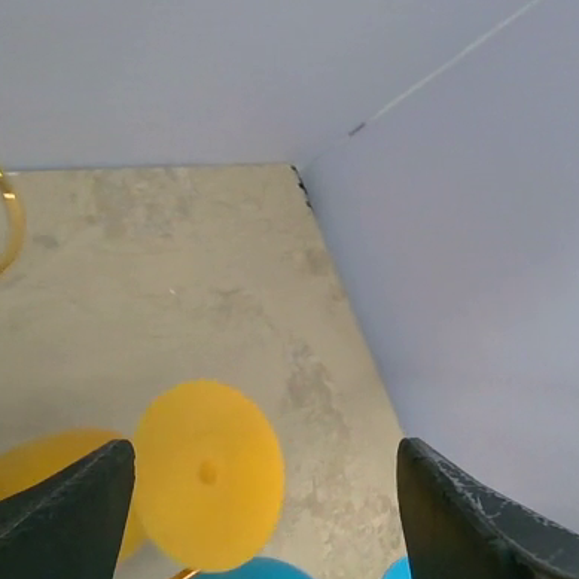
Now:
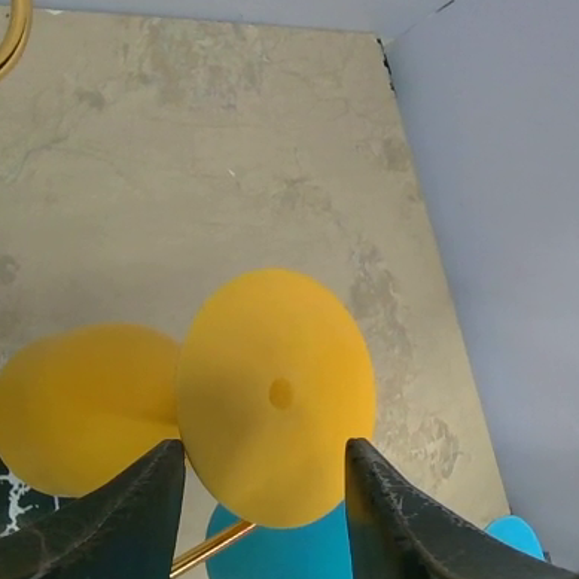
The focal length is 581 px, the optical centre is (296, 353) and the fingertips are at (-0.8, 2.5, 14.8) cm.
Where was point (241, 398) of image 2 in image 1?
[180, 472]
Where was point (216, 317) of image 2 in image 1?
[157, 416]
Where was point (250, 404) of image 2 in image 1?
[187, 476]
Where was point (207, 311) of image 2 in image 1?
[151, 414]
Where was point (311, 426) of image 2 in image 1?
[233, 497]
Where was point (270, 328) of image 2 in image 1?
[197, 420]
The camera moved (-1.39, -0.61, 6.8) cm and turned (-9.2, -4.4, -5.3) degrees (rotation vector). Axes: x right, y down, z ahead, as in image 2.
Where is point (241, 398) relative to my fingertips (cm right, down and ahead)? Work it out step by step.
Same point in image 1: (180, 472)
Lens distortion: small
Corrected for the turn = (180, 472) rotated by (9.2, 4.4, 5.3) degrees = (222, 368)
Parallax in y = 368 - 398 = -30 px
Pixels from centre = 368 - 353 = 15 px
Depth = (focal length · move down - pixels from centre · move ahead) / parallax = (581 · (-0.61) - 15 · 6.8) / (-30) = (-354.41 - 102) / (-30) = -456.41 / (-30) = 15.2 cm
Right of the camera = (x - centre x) · depth / focal length = (241 - 296) · 15.2 / 581 = -1.4 cm
Down from the camera = (y - centre y) · depth / focal length = (398 - 353) · 15.2 / 581 = 1.2 cm
From the fingertips = (right, down, depth) - fingertips = (-1.4, 1.2, 15.2) - (-0.8, 2.5, 14.8) = (-0.6, -1.3, 0.4) cm
Is that point where the fingertips would close? maybe
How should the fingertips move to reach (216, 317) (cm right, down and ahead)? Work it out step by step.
Same point in image 1: (157, 416)
Lens distortion: small, but the point shifts too little to triangulate reliably
Estimated depth ≈ 15.5 cm
Right of the camera = (x - centre x) · depth / focal length = (216 - 296) · 15.5 / 581 = -2.1 cm
Down from the camera = (y - centre y) · depth / focal length = (317 - 353) · 15.5 / 581 = -1.0 cm
From the fingertips = (right, down, depth) - fingertips = (-2.1, -1.0, 15.5) - (-0.8, 2.5, 14.8) = (-1.3, -3.5, 0.7) cm
Is that point where the fingertips would close? no
